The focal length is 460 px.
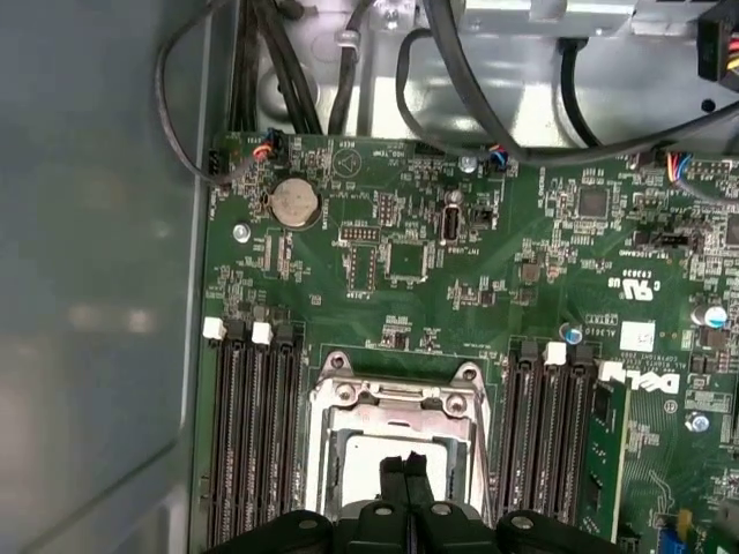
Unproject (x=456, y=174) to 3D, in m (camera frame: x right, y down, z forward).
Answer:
(0.037, -0.045, 0.189)

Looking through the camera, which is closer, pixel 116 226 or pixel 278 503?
pixel 116 226

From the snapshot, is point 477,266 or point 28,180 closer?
point 28,180

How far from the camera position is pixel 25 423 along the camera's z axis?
115 mm

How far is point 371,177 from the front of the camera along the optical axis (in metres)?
0.193

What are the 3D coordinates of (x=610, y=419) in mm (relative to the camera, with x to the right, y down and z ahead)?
(88, 49, 164)

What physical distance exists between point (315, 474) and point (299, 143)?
0.469 feet

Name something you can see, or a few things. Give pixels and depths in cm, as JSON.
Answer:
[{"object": "motherboard", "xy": [463, 278], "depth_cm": 19.1}]

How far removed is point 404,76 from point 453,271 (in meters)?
0.087

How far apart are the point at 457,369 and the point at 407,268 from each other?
4.7cm

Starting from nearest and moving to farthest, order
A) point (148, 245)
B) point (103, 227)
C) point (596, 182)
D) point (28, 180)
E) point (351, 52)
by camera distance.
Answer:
point (28, 180) → point (103, 227) → point (148, 245) → point (596, 182) → point (351, 52)

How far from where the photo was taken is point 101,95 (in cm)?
13.3

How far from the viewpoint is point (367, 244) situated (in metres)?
0.194

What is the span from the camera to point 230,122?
0.684 feet

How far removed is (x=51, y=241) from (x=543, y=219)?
17.0cm

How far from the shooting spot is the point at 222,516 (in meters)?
0.202

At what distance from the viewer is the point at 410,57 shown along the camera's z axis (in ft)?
0.665

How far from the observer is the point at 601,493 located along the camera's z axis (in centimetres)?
16.7
